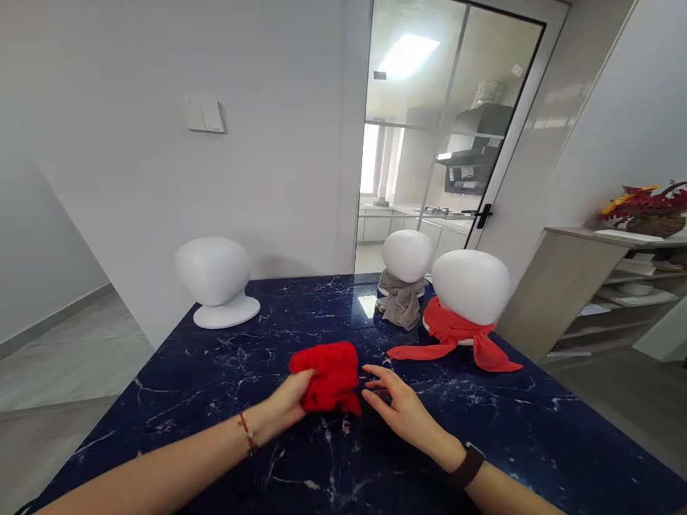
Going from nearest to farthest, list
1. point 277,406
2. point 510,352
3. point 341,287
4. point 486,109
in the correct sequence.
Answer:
point 277,406
point 510,352
point 341,287
point 486,109

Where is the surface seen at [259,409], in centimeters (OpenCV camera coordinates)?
(-11.0, 26.6, 29.9)

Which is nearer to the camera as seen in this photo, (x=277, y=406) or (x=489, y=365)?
(x=277, y=406)

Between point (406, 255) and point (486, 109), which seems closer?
point (406, 255)

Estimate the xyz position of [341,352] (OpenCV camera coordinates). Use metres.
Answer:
(-0.001, 0.212, 0.373)

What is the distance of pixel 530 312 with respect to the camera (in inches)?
45.82

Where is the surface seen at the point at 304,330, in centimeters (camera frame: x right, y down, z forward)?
(-9.8, 24.9, 57.8)

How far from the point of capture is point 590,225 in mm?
1079

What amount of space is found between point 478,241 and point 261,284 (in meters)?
1.20

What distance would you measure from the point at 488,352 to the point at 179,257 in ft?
2.41

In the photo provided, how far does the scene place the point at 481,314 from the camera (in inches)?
17.85

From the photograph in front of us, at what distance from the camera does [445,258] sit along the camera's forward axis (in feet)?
1.67

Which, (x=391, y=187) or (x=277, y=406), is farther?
(x=391, y=187)

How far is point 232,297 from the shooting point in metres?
0.56

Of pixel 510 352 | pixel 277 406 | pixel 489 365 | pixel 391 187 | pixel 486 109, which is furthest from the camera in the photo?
pixel 391 187

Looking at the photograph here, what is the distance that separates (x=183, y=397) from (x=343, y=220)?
2.313 ft

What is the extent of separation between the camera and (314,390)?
0.34 meters

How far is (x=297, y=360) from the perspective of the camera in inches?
15.23

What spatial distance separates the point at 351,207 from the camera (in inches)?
30.70

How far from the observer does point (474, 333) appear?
18.72 inches

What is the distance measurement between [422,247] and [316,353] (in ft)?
1.57

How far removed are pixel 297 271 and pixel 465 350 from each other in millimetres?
631

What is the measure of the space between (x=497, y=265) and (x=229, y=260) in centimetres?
61.3
